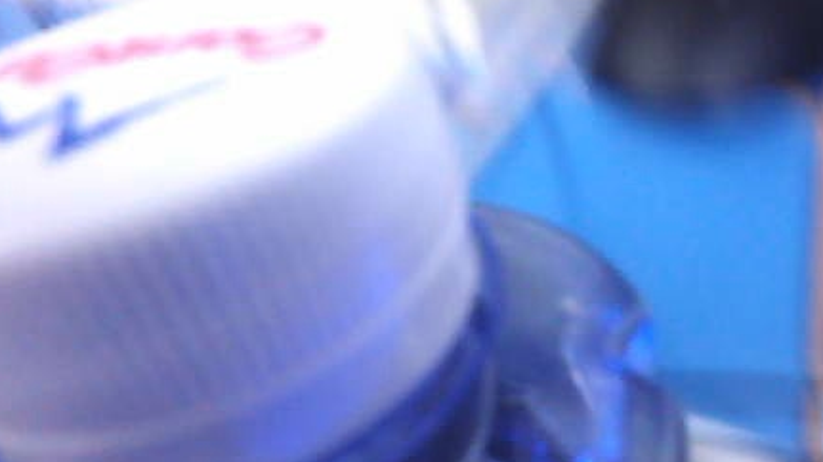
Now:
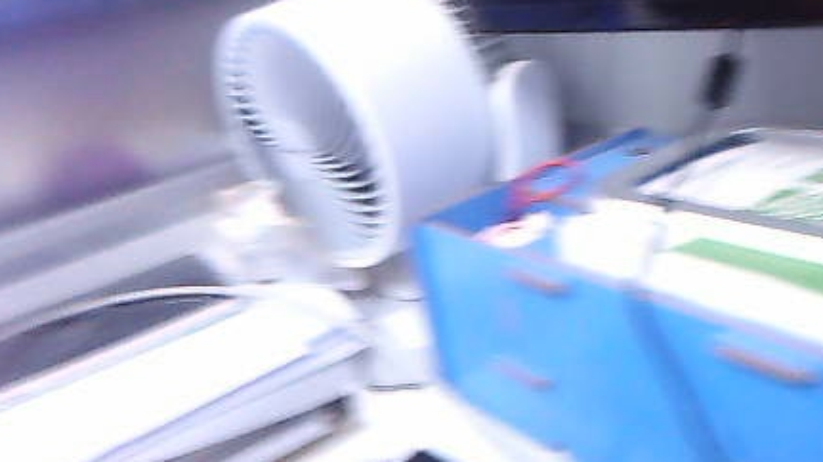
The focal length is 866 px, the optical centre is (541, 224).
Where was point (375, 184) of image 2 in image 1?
out of view
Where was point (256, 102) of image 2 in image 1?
out of view
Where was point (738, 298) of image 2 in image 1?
out of view
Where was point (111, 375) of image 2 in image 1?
out of view
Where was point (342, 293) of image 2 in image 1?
out of view
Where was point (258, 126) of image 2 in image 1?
out of view
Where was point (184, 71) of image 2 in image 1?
out of view
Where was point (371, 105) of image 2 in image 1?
out of view
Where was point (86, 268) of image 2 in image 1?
out of view
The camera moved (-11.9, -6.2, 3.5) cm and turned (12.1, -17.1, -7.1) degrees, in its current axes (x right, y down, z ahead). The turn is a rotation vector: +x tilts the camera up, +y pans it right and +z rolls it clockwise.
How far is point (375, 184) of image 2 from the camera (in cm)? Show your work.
Same point in image 1: out of view, so can't triangulate
Depth ≈ 54.6 cm
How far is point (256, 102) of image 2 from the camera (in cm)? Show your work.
Same point in image 1: out of view, so can't triangulate
Depth ≈ 57.9 cm
